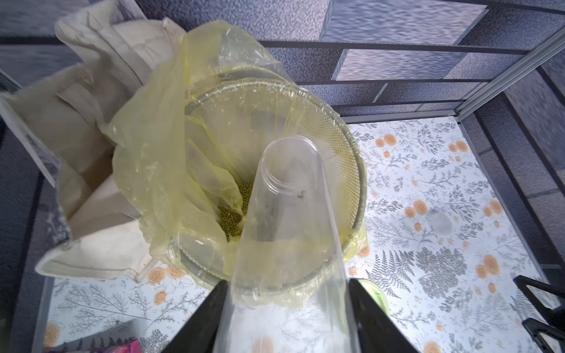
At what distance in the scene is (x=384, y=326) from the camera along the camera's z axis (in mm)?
66

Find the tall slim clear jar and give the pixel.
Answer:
(290, 220)

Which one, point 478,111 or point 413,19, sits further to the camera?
point 478,111

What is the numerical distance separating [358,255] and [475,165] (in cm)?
51.5

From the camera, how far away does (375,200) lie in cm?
53.1

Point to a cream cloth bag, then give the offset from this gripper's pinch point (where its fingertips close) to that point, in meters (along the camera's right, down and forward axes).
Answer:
[91,153], offset (-0.266, -0.079, 0.176)

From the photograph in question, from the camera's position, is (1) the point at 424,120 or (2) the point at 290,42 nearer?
(2) the point at 290,42

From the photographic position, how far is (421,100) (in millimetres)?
661

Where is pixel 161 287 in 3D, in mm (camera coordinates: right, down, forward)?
(-240, 204, 384)

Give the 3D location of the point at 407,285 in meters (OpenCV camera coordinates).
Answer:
(0.285, 0.242, 0.465)

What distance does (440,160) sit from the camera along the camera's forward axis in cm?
62.0

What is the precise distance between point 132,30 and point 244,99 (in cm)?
15.3

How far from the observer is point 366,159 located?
1.882ft

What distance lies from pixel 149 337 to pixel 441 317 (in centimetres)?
60.8

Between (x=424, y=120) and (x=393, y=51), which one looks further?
(x=424, y=120)

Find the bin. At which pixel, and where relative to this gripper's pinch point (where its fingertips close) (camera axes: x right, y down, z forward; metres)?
(352,146), offset (0.082, -0.084, 0.151)

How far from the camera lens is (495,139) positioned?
67.0cm

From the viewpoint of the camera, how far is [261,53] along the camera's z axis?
23.9cm

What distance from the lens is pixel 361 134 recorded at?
60.3 cm

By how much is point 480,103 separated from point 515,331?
0.634 m
